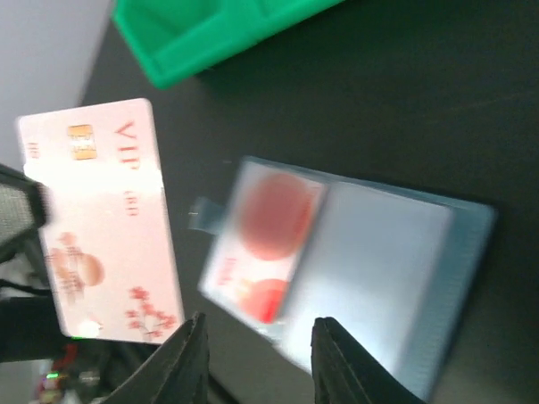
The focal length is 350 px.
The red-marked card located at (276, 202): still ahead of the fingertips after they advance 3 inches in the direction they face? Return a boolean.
True
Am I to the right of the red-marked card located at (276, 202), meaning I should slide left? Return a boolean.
False
